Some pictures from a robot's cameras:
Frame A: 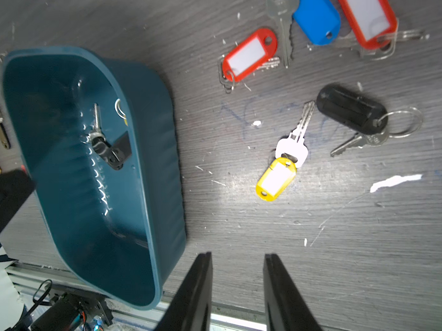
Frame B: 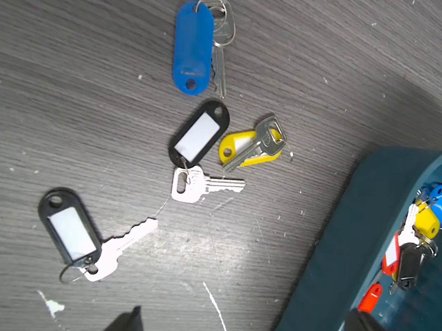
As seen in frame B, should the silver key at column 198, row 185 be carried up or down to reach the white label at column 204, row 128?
up
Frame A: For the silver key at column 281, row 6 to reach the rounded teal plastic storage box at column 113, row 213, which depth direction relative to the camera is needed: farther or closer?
farther
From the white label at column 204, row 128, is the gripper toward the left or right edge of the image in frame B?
right
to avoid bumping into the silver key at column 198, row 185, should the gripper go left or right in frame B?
right
